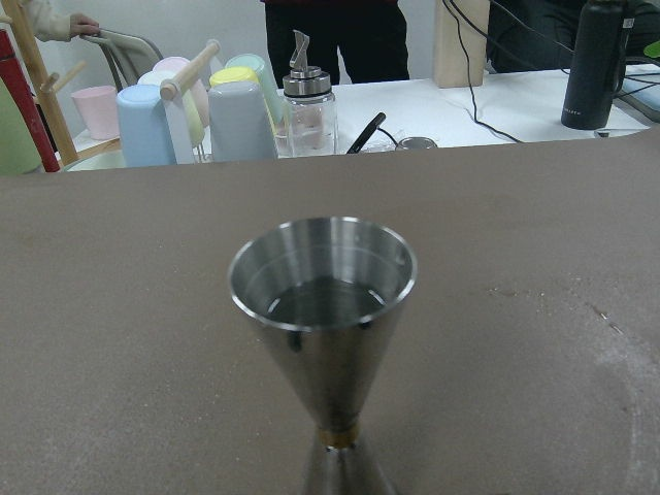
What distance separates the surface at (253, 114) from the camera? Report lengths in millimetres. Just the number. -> 510
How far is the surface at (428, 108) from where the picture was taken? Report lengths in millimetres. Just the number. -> 923
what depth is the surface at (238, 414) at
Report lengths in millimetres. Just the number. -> 225
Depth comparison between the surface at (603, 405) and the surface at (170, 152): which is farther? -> surface at (170, 152)
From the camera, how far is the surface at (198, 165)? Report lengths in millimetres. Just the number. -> 480
